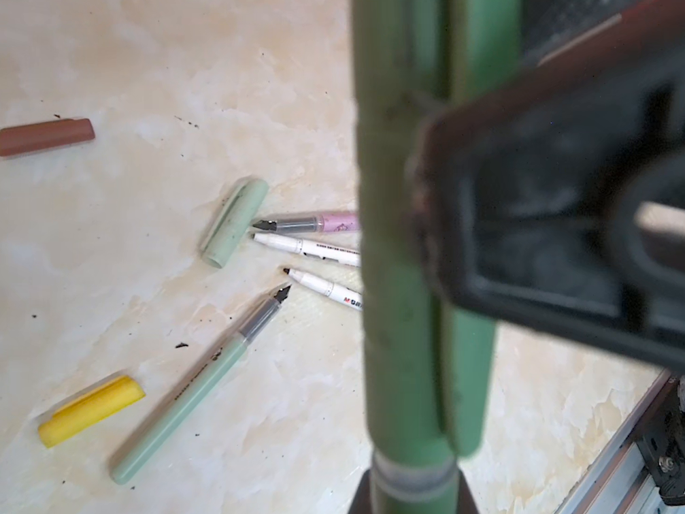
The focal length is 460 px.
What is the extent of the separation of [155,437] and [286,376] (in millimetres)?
72

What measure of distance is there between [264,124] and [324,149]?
4.3cm

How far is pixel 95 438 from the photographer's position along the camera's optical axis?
0.817 ft

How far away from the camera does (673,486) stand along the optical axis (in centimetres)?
38.1

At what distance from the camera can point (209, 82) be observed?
311 mm

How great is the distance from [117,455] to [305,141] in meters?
0.203

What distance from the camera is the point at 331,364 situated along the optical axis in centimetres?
30.0

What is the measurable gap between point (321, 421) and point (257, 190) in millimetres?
139

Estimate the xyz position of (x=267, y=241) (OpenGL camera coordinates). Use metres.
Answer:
(-0.044, 0.010, -0.297)

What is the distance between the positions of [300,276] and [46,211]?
0.444 feet

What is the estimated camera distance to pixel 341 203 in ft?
1.079

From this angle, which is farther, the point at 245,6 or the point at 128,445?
the point at 245,6

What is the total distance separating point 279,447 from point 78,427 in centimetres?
9.9

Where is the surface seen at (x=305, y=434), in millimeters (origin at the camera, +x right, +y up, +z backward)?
(-19, -98, -286)

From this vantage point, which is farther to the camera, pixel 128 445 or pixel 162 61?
pixel 162 61

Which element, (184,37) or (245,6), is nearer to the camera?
(184,37)

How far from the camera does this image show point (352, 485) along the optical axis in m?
0.289

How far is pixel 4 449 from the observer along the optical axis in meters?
0.236

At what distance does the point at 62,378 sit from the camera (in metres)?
0.249

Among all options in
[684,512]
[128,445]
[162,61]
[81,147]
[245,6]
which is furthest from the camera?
[684,512]

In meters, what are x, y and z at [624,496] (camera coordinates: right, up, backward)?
(0.242, -0.191, -0.371)

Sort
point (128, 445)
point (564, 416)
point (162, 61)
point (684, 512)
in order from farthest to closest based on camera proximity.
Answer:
1. point (684, 512)
2. point (564, 416)
3. point (162, 61)
4. point (128, 445)

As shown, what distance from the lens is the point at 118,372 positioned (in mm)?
258
